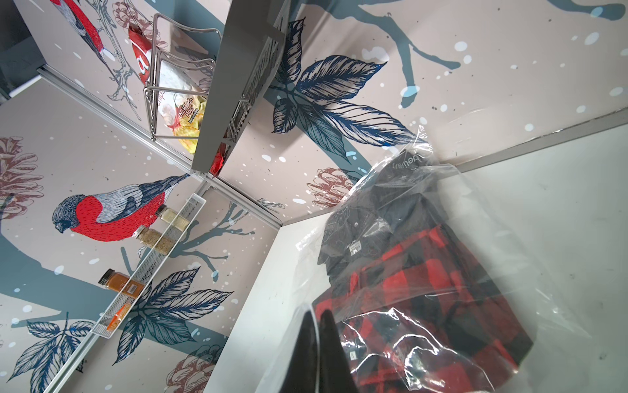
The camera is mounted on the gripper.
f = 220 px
does the camera sit more than 160 cm from point [216, 327]
A. Yes B. No
Answer: B
is the camera less than 73 cm away from point [211, 30]
A. No B. Yes
Answer: B
Given point [90, 108] and point [344, 156], return the one farther from the camera.
A. point [90, 108] B. point [344, 156]
Answer: A
Is point [255, 169] nearer to the camera than point [199, 158], or the other way round?
A. point [255, 169] B. point [199, 158]
Answer: B
Point [311, 330] is less than 16 cm from camera, true?
A. Yes B. No
Answer: A
